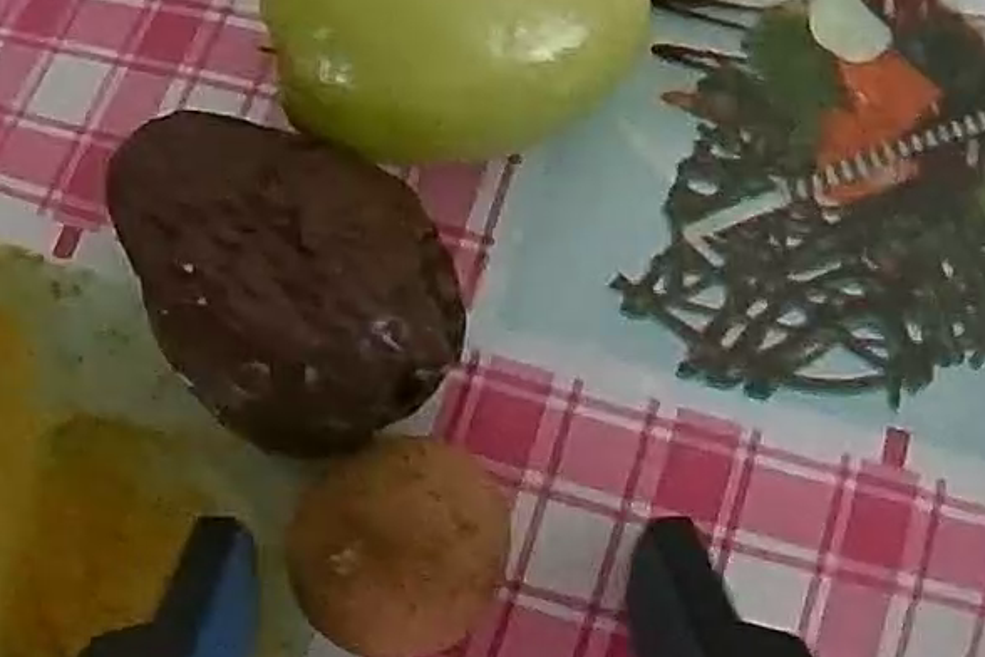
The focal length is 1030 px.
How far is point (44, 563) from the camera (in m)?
0.135
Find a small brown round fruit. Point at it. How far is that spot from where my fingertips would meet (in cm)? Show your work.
Where the fingertips would meet: at (443, 563), depth ~ 12.9 cm
Small brown round fruit: at (399, 547), depth ~ 11.0 cm
Ahead = object depth - fingertip depth = 11.0 - 12.9 = -1.9 cm
Right of the fingertips ~ -0.5 cm
Down from the fingertips ~ -0.7 cm
Total distance = sqrt(ahead**2 + right**2 + down**2) = sqrt((-1.9)**2 + (-0.5)**2 + (-0.7)**2) = 2.1 cm
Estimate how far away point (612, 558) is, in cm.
12.8
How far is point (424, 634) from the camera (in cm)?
11.2
